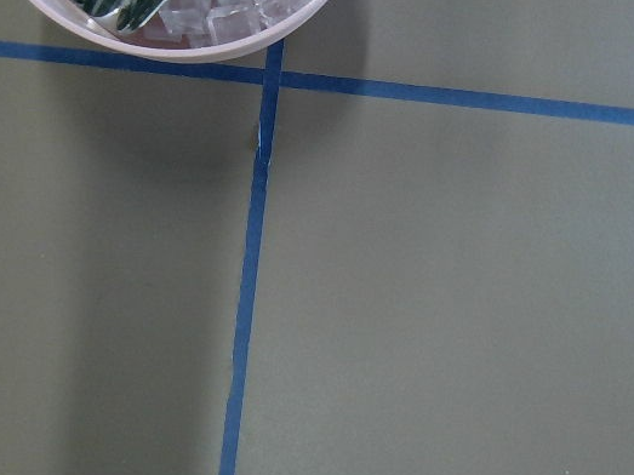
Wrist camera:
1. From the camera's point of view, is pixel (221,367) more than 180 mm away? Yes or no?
Yes
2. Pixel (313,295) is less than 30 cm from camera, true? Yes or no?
No
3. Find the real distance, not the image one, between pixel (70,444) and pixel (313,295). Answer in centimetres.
18.5
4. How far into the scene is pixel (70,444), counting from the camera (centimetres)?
36.0
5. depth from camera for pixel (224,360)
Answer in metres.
0.360
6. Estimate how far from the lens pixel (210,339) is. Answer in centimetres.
35.9
